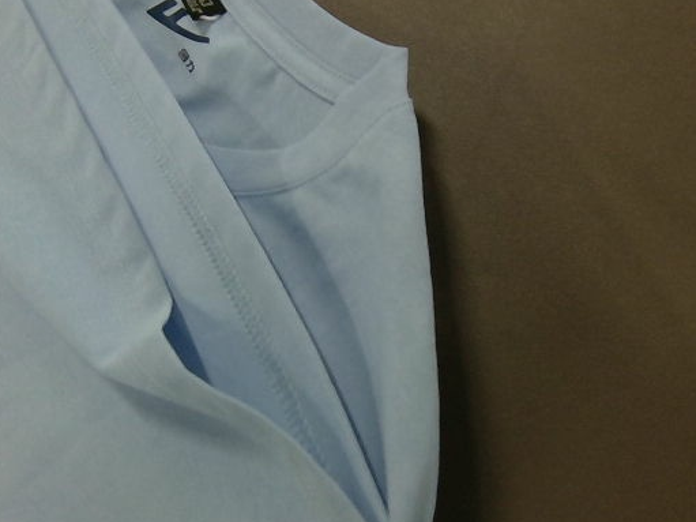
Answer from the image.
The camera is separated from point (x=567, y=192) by 204 mm.
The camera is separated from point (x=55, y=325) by 254 mm.
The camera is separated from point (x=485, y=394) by 204 mm.
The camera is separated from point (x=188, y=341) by 233 mm.
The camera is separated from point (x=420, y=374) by 180 mm.
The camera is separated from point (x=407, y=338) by 187 mm.
